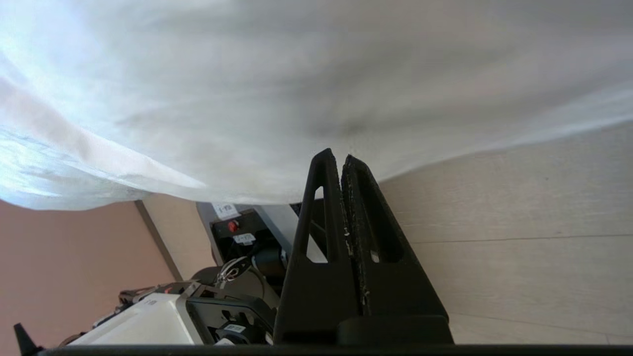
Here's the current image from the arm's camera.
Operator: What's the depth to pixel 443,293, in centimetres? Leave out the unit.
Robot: 82
